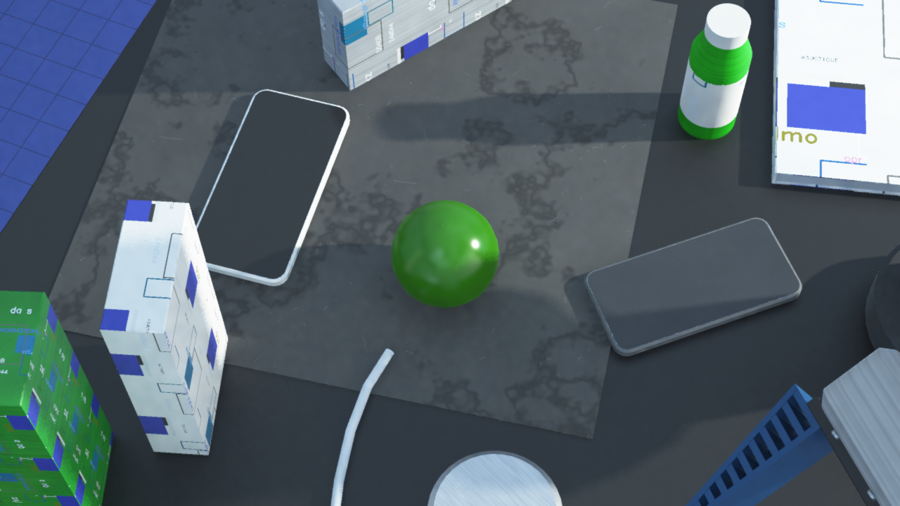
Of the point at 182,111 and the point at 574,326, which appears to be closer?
the point at 574,326

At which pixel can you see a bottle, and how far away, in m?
(716, 73), 1.062 m

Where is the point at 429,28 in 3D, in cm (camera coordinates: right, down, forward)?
(-1.6, -17.0, 115.4)

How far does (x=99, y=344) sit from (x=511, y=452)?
0.978 feet

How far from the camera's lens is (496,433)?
3.315 feet

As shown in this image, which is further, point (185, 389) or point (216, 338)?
point (216, 338)

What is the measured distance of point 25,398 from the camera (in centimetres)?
81.7

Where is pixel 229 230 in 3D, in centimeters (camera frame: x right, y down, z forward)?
(-15.7, -1.6, 108.1)

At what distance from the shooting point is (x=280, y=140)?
1120mm

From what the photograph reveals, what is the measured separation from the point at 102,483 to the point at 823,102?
1.913 ft

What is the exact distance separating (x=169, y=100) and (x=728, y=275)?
0.44 metres

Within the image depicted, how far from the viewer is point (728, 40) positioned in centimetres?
103.9

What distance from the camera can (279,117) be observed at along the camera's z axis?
3.712ft

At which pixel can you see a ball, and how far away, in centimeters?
(445, 254), 100.0 centimeters

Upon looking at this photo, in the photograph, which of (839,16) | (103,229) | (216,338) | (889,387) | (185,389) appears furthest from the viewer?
(839,16)

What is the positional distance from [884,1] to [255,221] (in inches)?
20.22

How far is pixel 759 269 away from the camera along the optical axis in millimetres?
1062

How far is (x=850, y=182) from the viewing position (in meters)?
1.10

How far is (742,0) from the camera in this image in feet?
3.93
